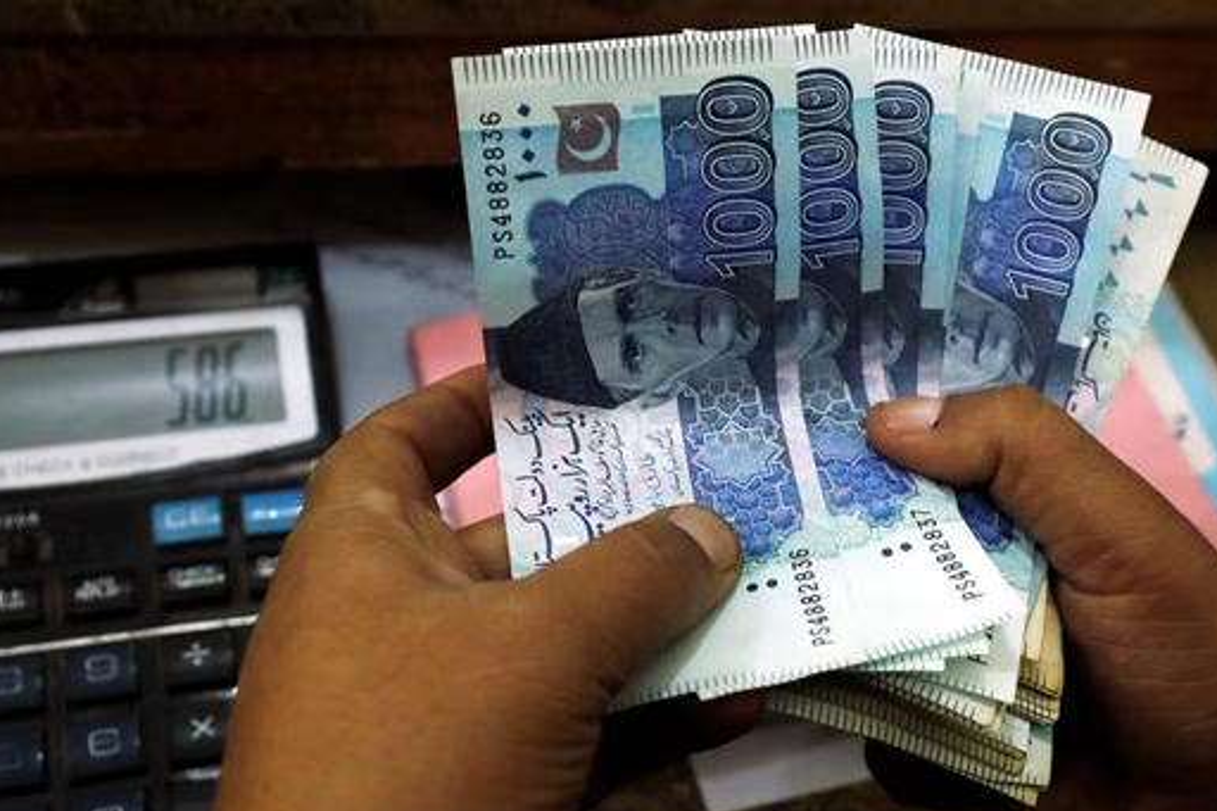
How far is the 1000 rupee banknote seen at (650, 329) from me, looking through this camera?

roughly 518 mm

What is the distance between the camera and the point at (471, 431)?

roughly 524 mm

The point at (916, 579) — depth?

roughly 494 mm

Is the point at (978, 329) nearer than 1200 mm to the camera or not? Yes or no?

yes

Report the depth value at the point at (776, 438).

roughly 521 mm

